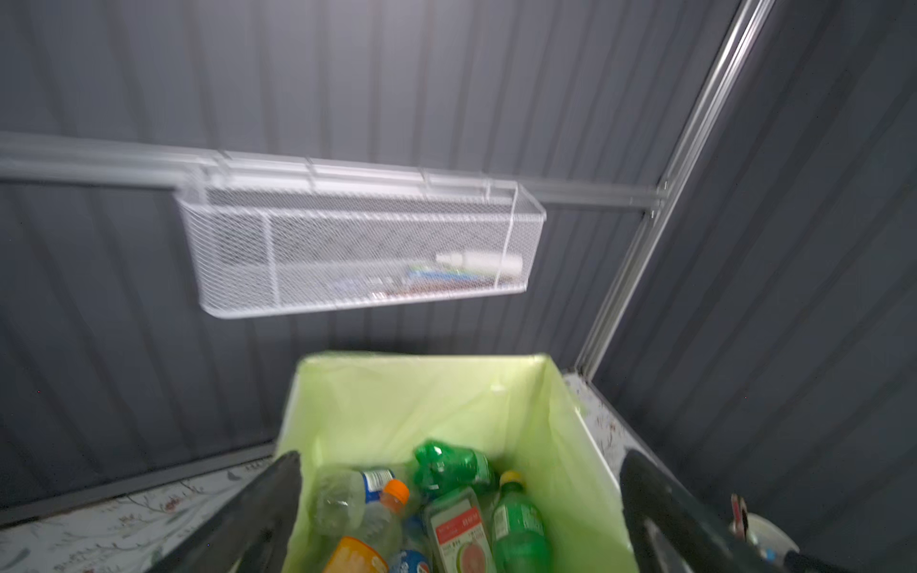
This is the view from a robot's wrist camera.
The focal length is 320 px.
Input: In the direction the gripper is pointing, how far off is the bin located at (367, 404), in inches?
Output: In the gripper's forward direction, the gap from the tips to the bin located at (367, 404) measures 9 in.
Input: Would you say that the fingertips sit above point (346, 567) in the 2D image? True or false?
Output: True.
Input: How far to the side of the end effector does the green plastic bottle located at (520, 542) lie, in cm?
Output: To line the gripper up with the green plastic bottle located at (520, 542), it needs to move 7 cm right.
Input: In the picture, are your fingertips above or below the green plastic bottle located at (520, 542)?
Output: The fingertips appear above the green plastic bottle located at (520, 542) in the picture.
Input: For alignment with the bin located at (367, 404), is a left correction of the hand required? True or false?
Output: true
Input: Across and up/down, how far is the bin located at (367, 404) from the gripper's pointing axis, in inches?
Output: The alignment correction needed for the bin located at (367, 404) in the gripper frame is 4 in left and 8 in down.
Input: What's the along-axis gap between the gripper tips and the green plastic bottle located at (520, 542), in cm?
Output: The axial distance from the jaws to the green plastic bottle located at (520, 542) is 14 cm.
